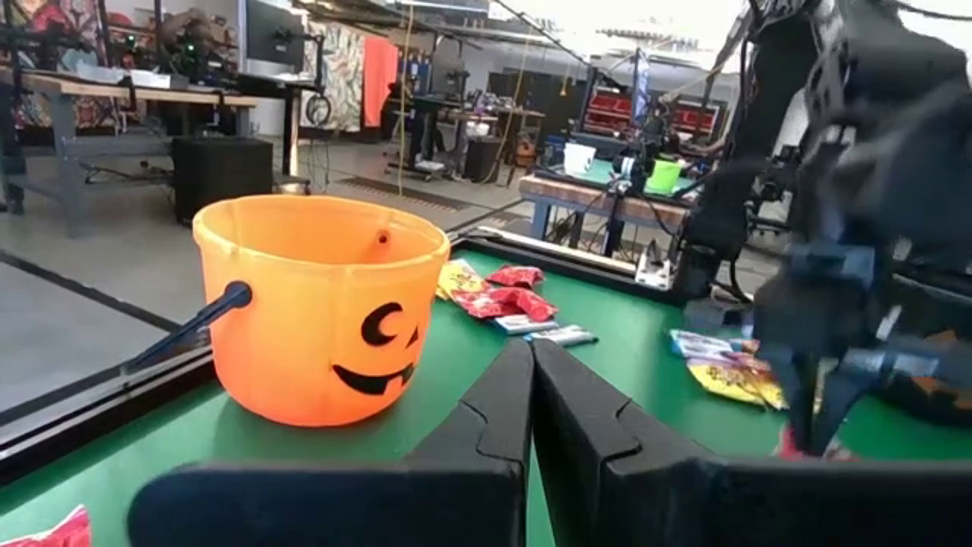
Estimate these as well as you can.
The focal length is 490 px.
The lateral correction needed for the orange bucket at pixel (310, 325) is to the left.
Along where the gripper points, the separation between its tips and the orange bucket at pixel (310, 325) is 0.169 meters.
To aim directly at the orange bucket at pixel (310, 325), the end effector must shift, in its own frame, down.
